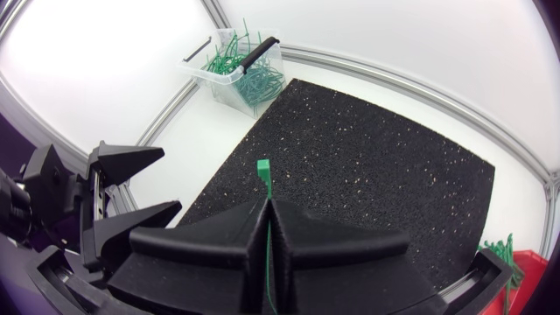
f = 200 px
The camera is separated from pixel (416, 214) by 28 cm.
Between pixel (222, 44) and pixel (265, 304), the distance is 70 cm.
The depth of pixel (222, 44) is 57 cm.
